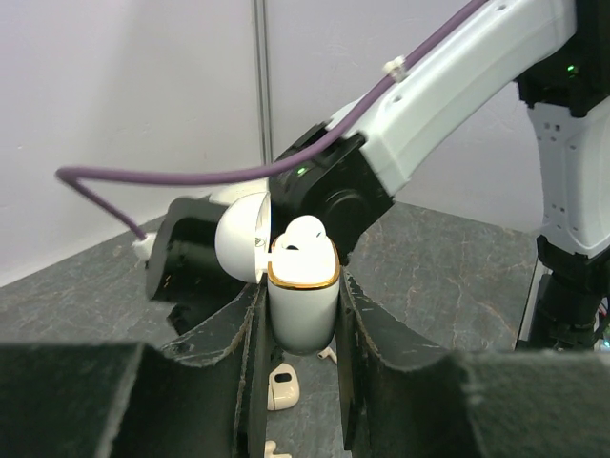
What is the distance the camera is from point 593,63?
266 millimetres

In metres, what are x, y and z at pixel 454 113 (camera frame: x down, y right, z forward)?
(-0.082, 0.100, 0.258)

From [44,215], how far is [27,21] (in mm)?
304

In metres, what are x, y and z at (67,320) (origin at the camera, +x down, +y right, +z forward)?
(0.126, -0.345, 0.524)

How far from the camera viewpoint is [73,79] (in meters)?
0.630

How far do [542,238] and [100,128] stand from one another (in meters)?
0.745

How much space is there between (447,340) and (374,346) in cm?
46.1

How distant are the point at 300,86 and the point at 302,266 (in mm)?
920

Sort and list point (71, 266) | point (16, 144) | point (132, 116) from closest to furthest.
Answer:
point (16, 144)
point (71, 266)
point (132, 116)

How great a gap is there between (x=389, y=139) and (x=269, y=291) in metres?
0.161

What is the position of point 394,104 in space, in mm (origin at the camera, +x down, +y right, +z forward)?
(-83, 55, 245)

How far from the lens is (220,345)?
0.252ft

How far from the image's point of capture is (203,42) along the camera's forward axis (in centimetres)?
82.4

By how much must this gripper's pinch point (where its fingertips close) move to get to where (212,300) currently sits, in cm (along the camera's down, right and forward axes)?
(2.6, -6.2, 9.2)

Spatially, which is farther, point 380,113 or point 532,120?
point 532,120

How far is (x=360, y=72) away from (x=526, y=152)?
39.3 centimetres

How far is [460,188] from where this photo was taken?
82.2 centimetres

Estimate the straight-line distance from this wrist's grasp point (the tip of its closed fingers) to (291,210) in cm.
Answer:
9.4

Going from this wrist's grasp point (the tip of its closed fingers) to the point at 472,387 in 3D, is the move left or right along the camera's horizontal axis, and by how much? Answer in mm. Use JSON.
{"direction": "right", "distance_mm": 16}

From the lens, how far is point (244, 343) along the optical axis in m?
0.080

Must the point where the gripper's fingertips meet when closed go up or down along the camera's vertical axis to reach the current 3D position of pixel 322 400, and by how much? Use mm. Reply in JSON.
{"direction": "down", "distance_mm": 169}

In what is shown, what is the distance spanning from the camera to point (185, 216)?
0.737 ft

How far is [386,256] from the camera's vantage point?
0.669 metres

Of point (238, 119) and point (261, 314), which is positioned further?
point (238, 119)

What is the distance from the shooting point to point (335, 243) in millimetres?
237

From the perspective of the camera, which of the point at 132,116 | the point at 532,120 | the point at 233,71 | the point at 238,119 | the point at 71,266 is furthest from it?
the point at 238,119

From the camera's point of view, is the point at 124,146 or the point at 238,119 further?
the point at 238,119
